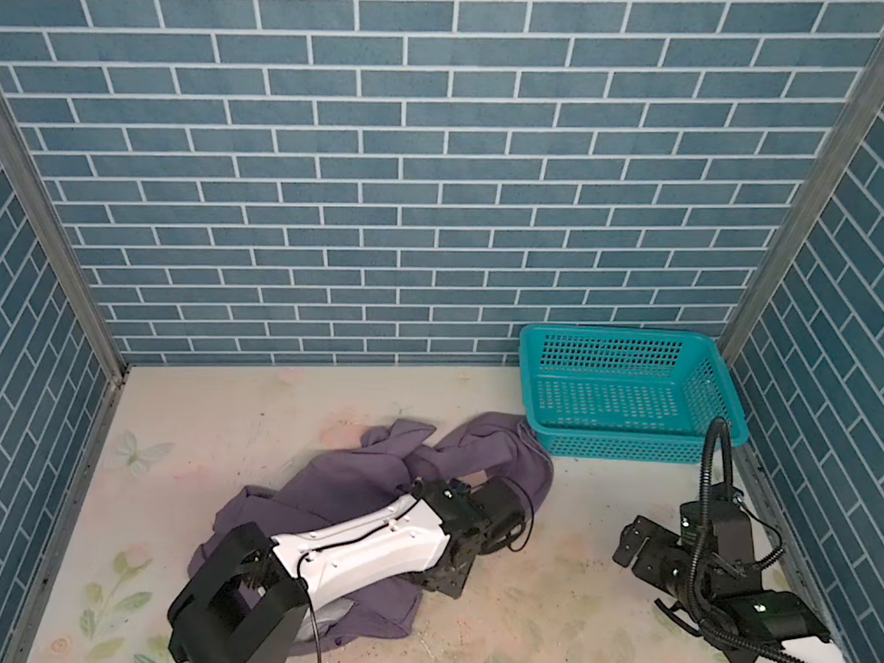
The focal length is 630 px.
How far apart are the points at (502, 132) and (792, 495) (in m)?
0.76
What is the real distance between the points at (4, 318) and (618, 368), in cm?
103.0
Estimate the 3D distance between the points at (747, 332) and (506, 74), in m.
0.68
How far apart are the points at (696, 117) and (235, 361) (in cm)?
88.6
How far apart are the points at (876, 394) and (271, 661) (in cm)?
87.4
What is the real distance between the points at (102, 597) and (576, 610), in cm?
69.6
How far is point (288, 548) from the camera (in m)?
0.53
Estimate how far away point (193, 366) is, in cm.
126.0
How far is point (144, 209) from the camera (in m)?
1.00
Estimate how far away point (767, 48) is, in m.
0.83
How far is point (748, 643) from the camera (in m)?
0.56
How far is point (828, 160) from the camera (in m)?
0.93
